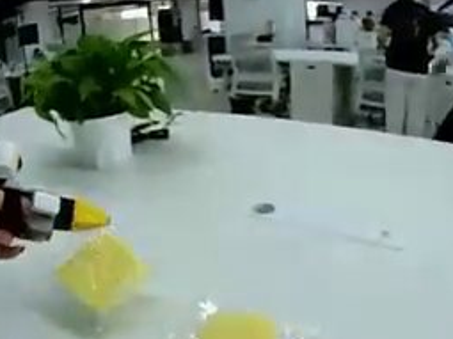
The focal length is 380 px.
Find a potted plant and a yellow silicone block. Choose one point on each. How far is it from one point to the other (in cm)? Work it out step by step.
Potted plant: pixel (96, 84), depth ≈ 76.7 cm
Yellow silicone block: pixel (105, 274), depth ≈ 40.3 cm
Offset in the image plane ≈ 35.2 cm
Depth offset = 76.7 − 40.3 = 36.4 cm
Straight-line distance = √(offset in the image plane² + depth offset²) = √(35.2² + 36.4²) = 50.6 cm
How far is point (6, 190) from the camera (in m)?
0.380
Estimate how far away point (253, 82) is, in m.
3.349
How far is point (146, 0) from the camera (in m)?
5.407
